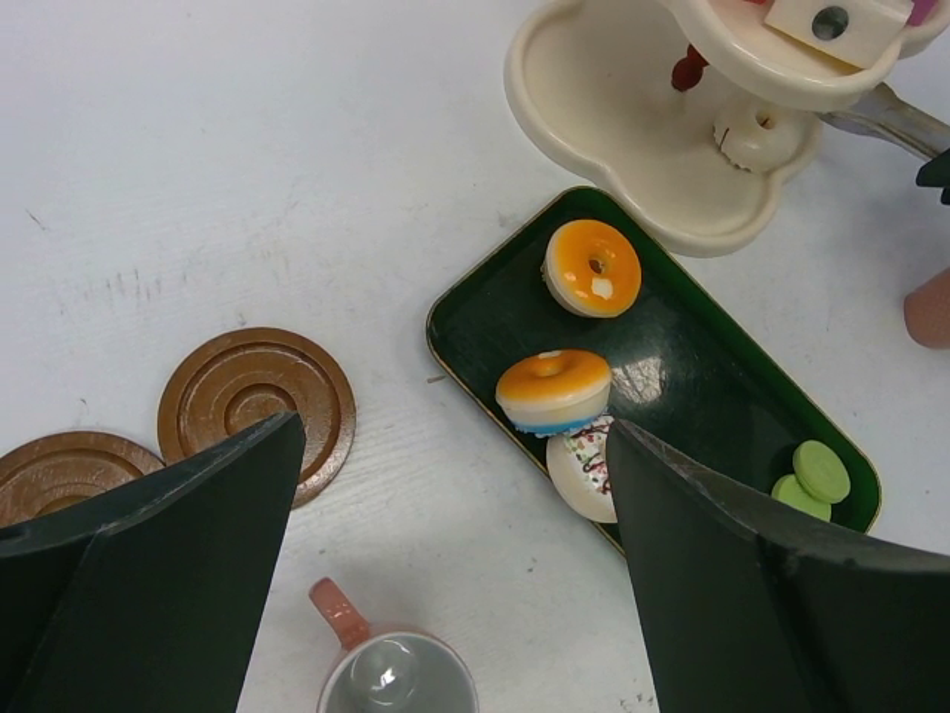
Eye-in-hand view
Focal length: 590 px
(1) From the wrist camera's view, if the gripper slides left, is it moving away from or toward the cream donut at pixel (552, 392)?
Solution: away from
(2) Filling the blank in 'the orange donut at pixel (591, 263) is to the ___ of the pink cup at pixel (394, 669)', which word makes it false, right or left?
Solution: left
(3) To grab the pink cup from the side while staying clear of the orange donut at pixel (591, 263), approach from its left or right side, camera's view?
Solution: left
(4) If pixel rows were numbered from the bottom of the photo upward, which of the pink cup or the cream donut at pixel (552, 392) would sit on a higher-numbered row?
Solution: the cream donut
